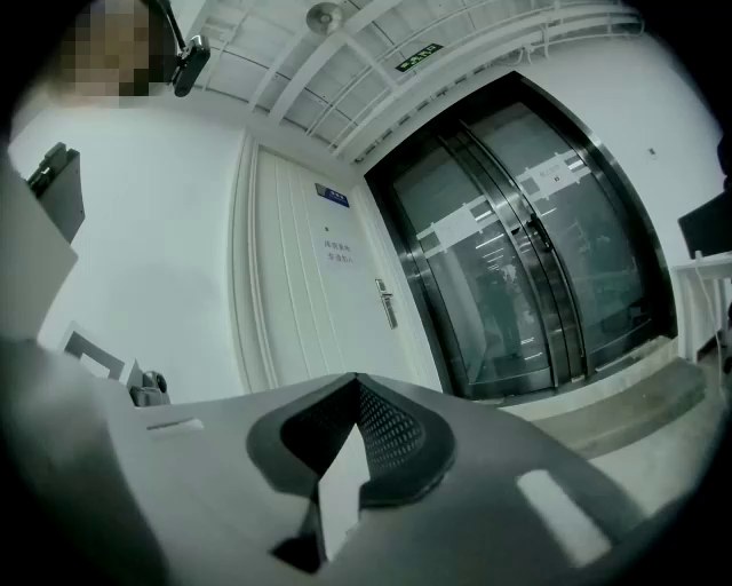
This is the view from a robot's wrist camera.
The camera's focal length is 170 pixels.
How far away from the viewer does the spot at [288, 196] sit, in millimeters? approx. 834 mm
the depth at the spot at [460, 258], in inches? approx. 48.4 in
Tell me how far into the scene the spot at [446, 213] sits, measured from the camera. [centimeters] approx. 128.4 cm
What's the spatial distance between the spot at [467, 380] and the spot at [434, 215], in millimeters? approx. 1383 mm
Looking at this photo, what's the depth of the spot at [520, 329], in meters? approx. 0.939 m
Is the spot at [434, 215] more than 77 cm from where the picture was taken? yes
